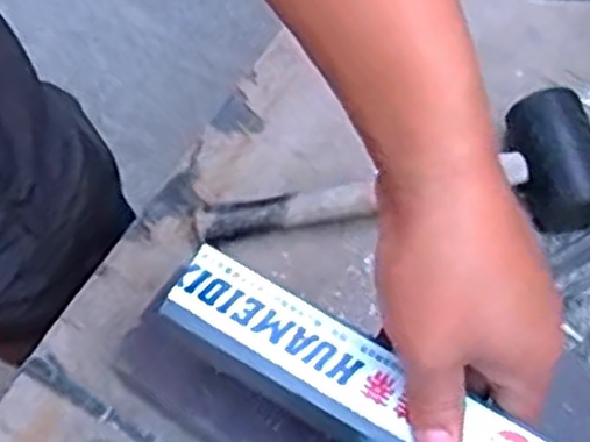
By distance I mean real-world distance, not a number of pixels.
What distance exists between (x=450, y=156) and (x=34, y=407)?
382 millimetres

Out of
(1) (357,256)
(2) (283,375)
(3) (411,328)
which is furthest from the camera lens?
(1) (357,256)

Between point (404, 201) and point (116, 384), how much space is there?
32.6cm

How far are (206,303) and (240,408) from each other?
120 millimetres

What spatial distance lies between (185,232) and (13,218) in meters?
0.13

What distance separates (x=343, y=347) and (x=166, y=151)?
1125mm

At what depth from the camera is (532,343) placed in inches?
15.13

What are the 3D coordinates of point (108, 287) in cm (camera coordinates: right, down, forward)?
(-13.6, 4.9, 64.7)

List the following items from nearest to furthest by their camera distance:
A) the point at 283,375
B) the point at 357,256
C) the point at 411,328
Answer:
the point at 411,328 → the point at 283,375 → the point at 357,256

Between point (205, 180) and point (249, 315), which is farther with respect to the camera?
point (205, 180)

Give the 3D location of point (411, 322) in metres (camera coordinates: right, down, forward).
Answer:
(0.050, 0.044, 0.382)

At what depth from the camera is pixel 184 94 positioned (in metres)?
1.55

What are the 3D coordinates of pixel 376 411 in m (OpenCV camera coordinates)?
(0.039, 0.091, 0.423)

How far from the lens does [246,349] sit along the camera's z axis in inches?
17.09

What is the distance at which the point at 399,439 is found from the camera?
41.6 cm

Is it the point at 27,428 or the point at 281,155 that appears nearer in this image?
the point at 27,428

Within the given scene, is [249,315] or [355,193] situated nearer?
[249,315]

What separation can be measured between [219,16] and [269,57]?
0.95m

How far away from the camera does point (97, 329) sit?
0.63m

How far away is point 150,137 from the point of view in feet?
5.01

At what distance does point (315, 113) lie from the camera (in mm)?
711

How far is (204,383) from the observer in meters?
0.54

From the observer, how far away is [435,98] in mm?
348
